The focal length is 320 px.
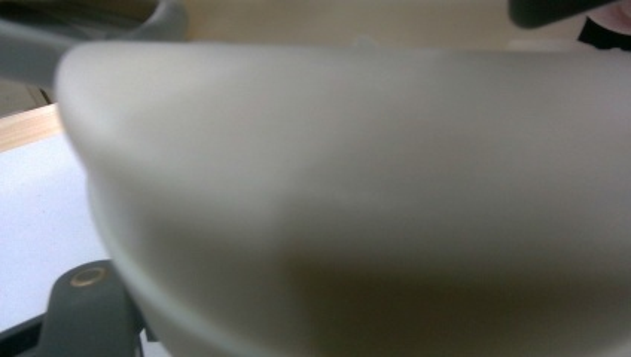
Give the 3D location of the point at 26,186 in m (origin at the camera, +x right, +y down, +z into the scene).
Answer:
(-0.162, 0.005, 0.180)

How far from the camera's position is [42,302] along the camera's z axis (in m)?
0.129

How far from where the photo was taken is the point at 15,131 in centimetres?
26.3

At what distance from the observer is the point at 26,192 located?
0.577 feet

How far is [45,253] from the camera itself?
14.7 cm

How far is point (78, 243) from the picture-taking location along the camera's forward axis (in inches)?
5.97

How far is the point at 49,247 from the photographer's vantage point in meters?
0.149

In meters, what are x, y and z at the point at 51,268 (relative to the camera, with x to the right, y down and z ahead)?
(-0.116, 0.040, 0.141)

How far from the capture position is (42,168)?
193 millimetres

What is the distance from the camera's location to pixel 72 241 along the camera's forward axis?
6.00 inches

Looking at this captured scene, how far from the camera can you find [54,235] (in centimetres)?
15.5
